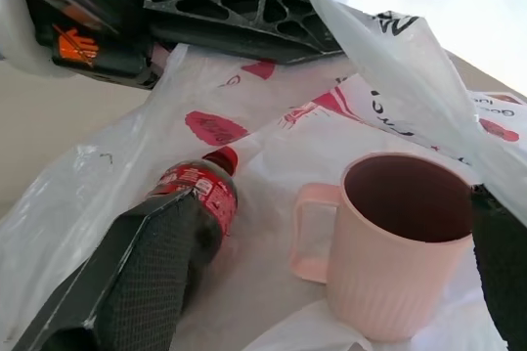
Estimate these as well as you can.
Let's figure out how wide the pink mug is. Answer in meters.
0.091 m

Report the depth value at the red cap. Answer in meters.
0.322 m

